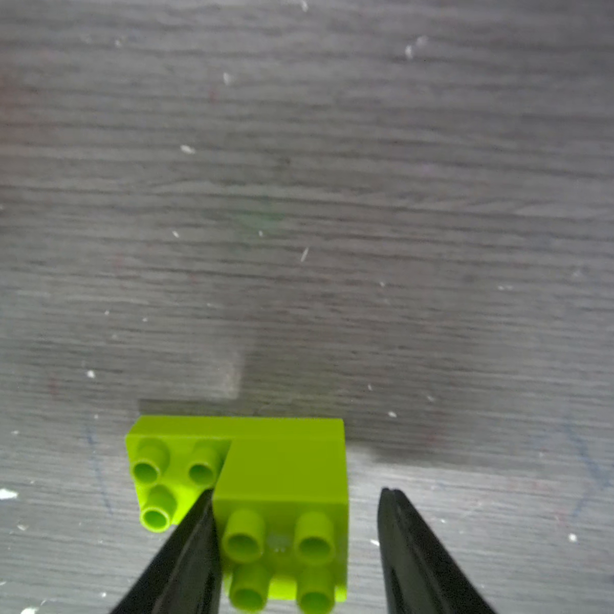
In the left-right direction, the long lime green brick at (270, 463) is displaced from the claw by 0.011m to the left.
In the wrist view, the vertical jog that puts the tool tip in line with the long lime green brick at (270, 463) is 0.017m up.
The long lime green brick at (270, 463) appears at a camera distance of 0.086m.
